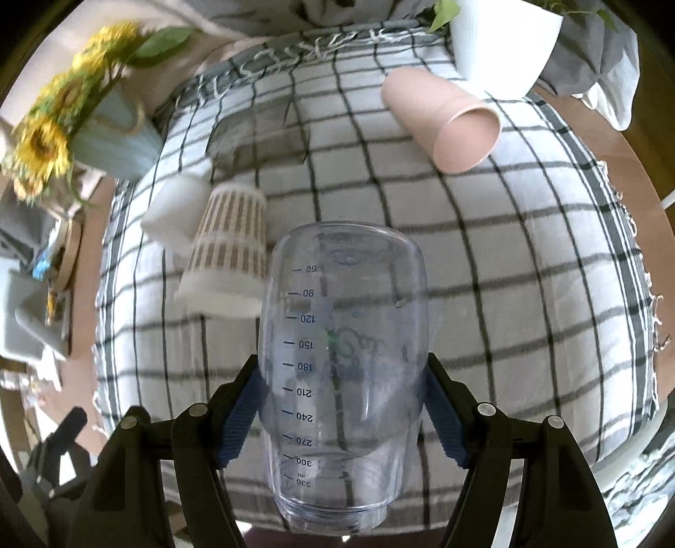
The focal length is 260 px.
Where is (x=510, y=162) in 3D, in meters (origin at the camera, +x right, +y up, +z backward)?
(0.167, 0.126, -0.193)

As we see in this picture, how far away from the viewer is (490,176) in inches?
7.67

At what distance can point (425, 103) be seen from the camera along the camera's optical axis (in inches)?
6.24

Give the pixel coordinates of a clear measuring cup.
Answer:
(342, 358)

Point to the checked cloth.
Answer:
(527, 295)

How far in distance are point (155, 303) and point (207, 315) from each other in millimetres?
86

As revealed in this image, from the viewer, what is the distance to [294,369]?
0.285 feet

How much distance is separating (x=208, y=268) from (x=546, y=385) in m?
0.261

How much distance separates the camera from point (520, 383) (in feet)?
0.503

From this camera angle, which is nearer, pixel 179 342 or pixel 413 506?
pixel 413 506

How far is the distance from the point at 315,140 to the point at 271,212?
0.311ft

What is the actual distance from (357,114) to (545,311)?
0.880ft

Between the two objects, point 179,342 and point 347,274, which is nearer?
point 347,274

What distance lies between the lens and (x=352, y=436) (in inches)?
3.13

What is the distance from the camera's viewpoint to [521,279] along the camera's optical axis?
17.1cm

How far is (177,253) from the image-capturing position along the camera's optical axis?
0.784 ft

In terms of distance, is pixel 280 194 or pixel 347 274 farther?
pixel 280 194

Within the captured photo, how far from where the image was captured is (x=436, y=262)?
0.189 m

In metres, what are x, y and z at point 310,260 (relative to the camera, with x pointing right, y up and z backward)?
(-0.011, 0.011, -0.093)
